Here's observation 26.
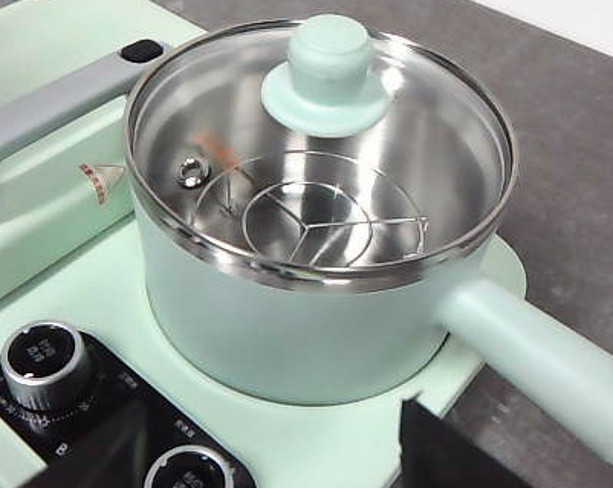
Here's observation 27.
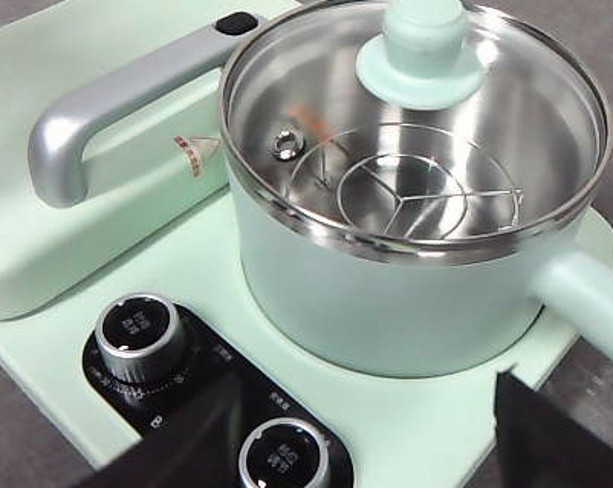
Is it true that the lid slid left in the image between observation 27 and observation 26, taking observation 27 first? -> yes
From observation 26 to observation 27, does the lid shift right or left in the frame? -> right
